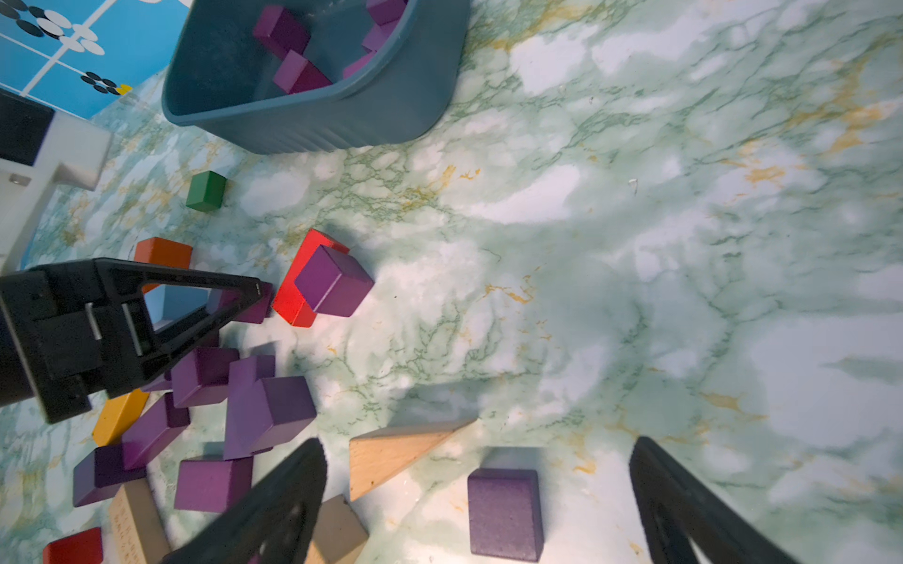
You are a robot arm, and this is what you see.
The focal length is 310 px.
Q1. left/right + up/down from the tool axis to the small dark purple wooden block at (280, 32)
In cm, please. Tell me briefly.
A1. Approximately 17.0 cm to the left and 14.4 cm up.

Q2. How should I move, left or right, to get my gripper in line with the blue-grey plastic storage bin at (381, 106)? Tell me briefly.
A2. From what I can see, left.

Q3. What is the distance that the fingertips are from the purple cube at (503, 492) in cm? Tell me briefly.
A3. About 6.1 cm from the purple cube at (503, 492).

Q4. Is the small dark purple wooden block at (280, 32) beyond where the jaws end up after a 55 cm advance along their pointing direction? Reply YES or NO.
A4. NO

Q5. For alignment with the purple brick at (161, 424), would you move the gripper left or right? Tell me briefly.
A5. Hmm, left.

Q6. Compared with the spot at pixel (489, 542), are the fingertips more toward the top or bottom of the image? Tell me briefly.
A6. The fingertips are closer to the top edge than the spot at pixel (489, 542).

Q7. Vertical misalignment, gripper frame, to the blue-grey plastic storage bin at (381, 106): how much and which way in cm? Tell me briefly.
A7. Around 8.8 cm up, I think.

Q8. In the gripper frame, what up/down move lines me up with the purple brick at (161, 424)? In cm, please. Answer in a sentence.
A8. In the gripper frame, the vertical correction needed to align with the purple brick at (161, 424) is 11.5 cm down.

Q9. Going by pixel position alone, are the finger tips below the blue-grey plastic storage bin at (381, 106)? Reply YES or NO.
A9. YES.

